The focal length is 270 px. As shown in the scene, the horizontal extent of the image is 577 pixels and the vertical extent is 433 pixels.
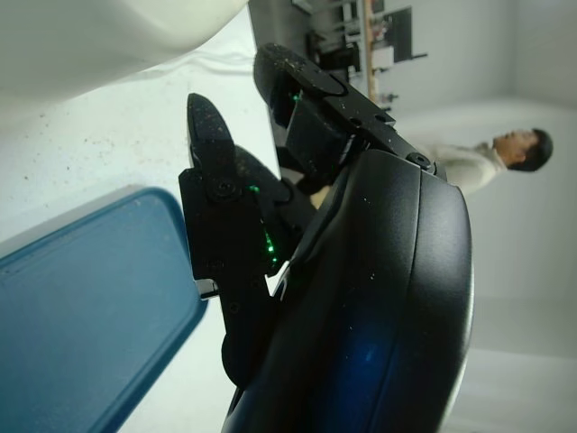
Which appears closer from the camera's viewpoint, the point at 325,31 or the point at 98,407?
the point at 98,407

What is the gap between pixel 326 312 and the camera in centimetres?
5.5

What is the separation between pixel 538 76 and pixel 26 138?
13.638 ft

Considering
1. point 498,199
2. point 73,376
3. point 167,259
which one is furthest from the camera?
point 498,199

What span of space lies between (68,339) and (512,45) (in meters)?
4.191

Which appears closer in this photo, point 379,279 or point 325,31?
point 379,279

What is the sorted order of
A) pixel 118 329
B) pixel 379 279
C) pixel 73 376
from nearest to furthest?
pixel 379 279, pixel 73 376, pixel 118 329

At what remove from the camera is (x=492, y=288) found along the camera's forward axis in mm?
3381

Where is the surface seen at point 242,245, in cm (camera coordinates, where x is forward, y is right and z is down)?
(7.6, -1.0, 0.9)

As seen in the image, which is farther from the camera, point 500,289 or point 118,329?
point 500,289

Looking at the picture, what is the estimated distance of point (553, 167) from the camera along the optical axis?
2.844 m

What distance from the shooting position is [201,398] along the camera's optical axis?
33.5 cm

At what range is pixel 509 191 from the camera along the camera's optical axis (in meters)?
3.037

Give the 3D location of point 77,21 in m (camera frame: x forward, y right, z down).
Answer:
(0.073, -0.055, -0.052)

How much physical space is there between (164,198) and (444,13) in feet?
12.965

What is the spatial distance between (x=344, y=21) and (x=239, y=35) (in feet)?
11.329

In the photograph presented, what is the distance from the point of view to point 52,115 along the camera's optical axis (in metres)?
0.193

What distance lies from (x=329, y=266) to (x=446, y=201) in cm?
3.9

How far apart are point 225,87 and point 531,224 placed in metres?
3.998

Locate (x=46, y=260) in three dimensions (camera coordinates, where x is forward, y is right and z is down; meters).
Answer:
(0.186, -0.161, 0.034)

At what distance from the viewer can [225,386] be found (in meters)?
0.381

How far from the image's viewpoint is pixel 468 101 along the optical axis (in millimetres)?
3134

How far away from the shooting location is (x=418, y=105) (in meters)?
3.307
